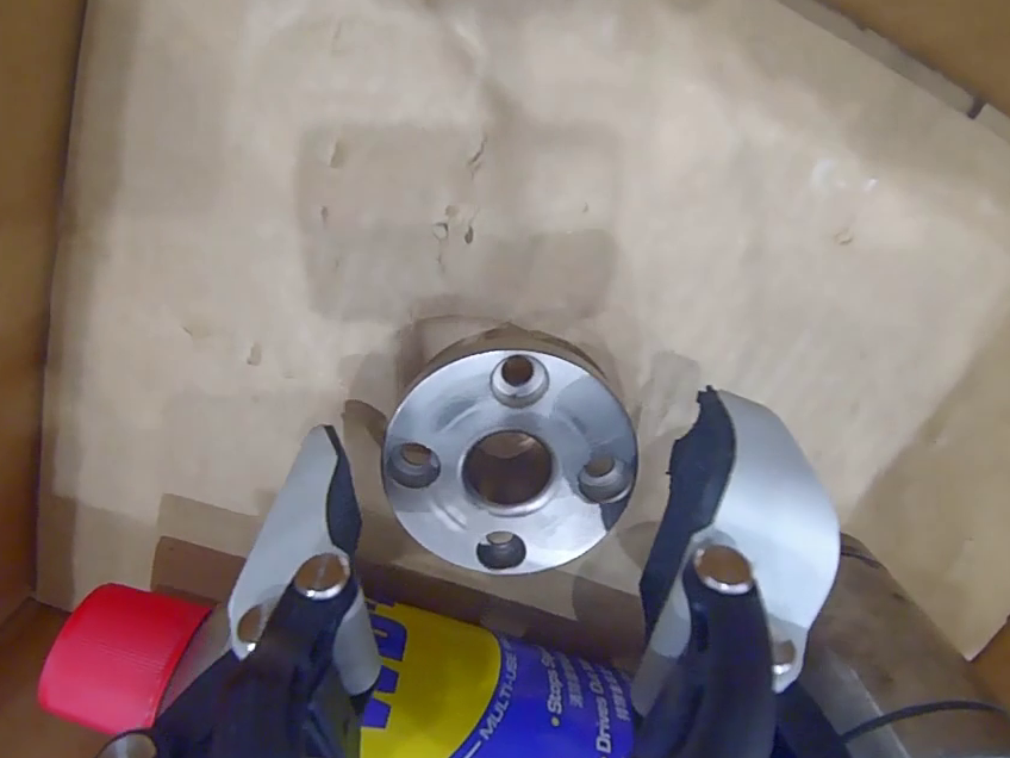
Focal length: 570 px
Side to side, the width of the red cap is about 3 centimeters.
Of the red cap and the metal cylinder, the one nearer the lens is the metal cylinder.
